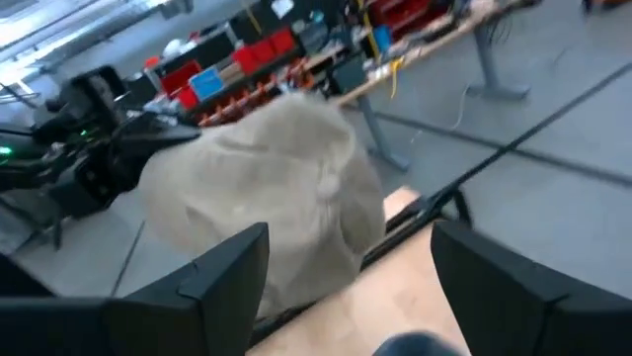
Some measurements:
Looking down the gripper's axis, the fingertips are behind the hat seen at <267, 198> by 12.7cm.
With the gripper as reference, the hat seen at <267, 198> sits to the left.
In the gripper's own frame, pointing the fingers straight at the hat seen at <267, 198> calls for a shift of 4.9cm to the left and 4.3cm down.
